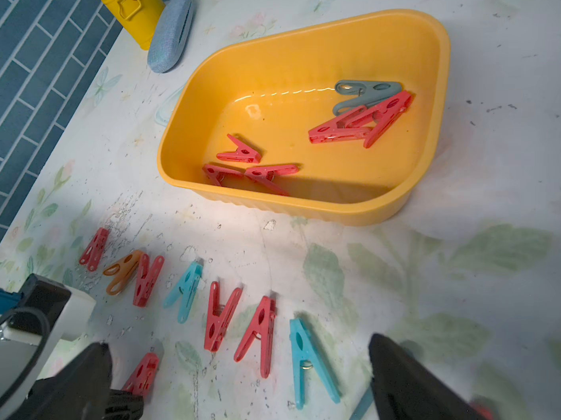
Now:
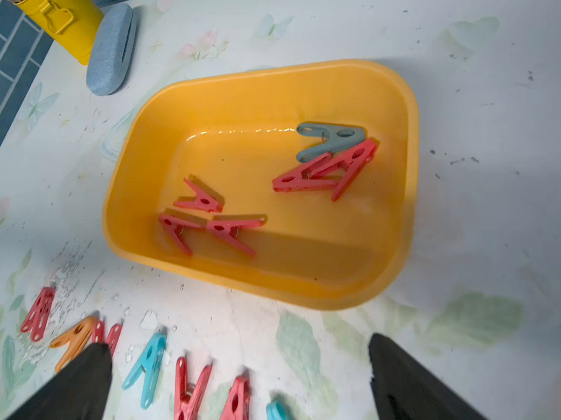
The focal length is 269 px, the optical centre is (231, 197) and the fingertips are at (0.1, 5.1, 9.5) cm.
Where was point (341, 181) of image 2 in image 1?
[374, 129]
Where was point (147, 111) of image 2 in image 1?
[198, 74]
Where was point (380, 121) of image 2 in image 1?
[416, 74]
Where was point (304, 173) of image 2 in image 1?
[339, 123]
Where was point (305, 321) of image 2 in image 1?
[331, 252]
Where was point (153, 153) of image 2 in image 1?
[202, 112]
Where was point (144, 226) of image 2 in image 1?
[190, 172]
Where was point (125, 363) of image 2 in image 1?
[165, 288]
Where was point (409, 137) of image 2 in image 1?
[438, 74]
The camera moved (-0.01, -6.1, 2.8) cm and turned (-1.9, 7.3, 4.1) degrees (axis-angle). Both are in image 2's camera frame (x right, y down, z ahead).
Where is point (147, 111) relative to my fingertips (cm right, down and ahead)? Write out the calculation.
Match in image 1: (198, 74)
Lens distortion: small, but non-square pixels can throw off triangulation
Depth by eye ≈ 28.0 cm
Right of the camera ≈ -8.8 cm
Down from the camera ≈ -8.4 cm
From the fingertips = (right, down, depth) - fingertips = (-8.8, -8.4, 28.0) - (0.1, 5.1, 9.5) = (-8.9, -13.5, 18.5) cm
Is that point where the fingertips would close? no
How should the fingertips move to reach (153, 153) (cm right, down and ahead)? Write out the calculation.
Match in image 1: (202, 112)
Lens distortion: small, but non-square pixels can throw off triangulation
Depth by eye ≈ 29.5 cm
Right of the camera ≈ -8.6 cm
Down from the camera ≈ -4.5 cm
From the fingertips = (right, down, depth) - fingertips = (-8.6, -4.5, 29.5) - (0.1, 5.1, 9.5) = (-8.7, -9.6, 20.0) cm
Is that point where the fingertips would close? no
